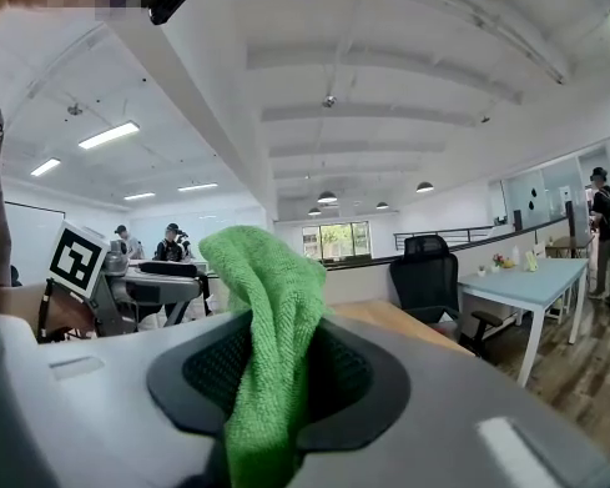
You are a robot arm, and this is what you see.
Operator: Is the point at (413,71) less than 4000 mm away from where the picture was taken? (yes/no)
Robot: yes
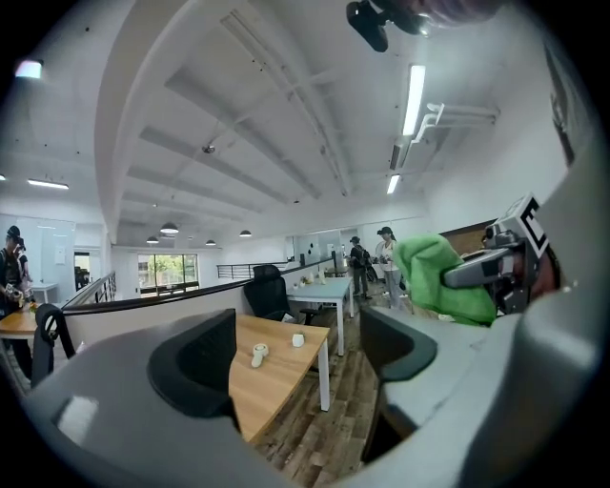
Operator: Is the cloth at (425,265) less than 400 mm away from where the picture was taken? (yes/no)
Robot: yes
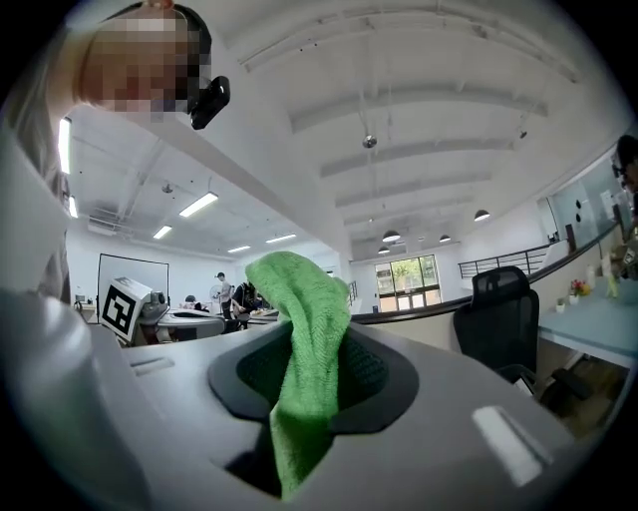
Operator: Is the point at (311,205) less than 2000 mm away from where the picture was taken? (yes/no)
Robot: no
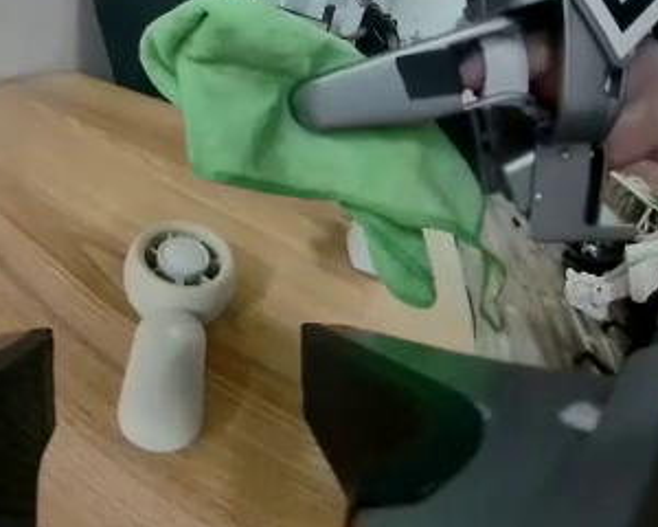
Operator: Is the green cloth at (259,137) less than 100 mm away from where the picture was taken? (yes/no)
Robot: no
